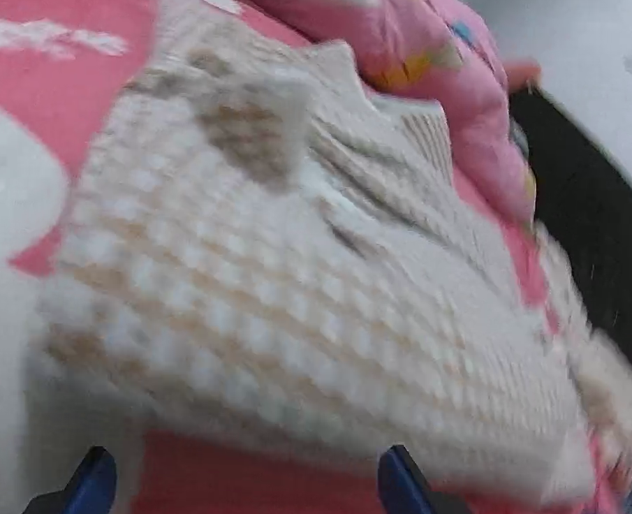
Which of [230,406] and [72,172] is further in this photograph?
[72,172]

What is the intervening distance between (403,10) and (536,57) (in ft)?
4.911

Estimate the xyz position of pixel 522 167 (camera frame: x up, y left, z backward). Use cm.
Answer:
(24.2, -51.5, -97.3)

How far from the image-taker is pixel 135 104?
0.581 feet

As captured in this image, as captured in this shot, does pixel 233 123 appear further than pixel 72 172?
Yes

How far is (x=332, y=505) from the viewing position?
5.70 inches

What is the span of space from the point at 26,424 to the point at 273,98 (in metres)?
0.164

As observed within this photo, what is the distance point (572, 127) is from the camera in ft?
4.181

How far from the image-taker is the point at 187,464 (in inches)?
4.63

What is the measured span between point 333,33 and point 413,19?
0.531 feet

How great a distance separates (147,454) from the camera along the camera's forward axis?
0.112m

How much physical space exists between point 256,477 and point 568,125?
1.598 m

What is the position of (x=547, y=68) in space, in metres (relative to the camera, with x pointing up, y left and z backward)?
(0.909, -1.084, -1.641)

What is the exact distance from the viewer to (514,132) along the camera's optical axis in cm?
135.2

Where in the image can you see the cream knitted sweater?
(312, 296)

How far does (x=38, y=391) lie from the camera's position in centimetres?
9.6

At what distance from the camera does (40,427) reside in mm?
93

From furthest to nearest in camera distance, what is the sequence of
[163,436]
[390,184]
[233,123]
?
[390,184], [233,123], [163,436]
